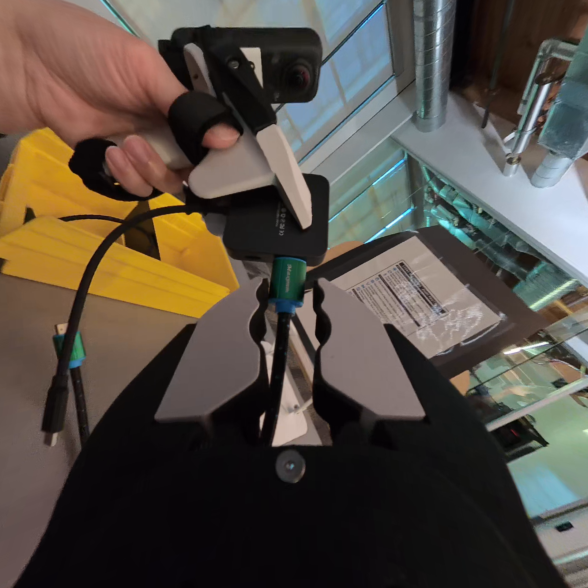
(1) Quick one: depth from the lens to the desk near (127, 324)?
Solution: Maybe 345 mm.
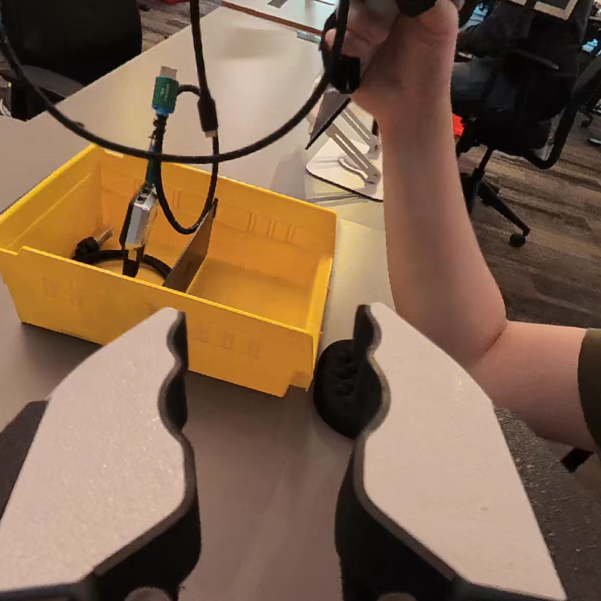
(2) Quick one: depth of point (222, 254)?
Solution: Maybe 596 mm.
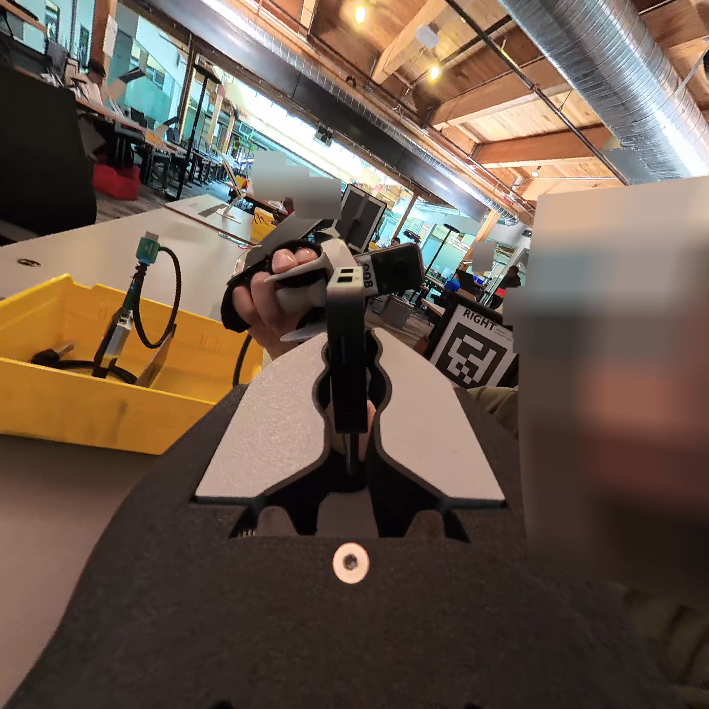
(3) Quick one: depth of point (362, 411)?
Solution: Maybe 118 mm.
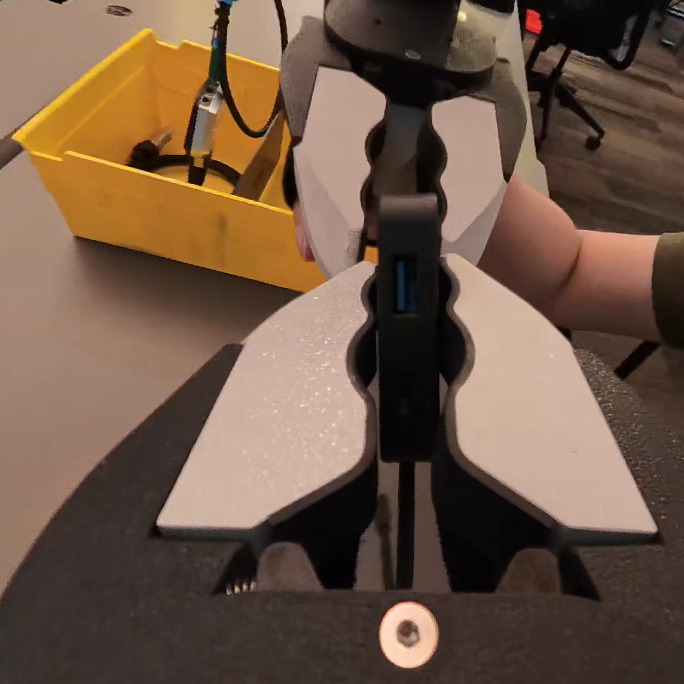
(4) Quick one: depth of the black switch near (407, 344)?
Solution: Maybe 108 mm.
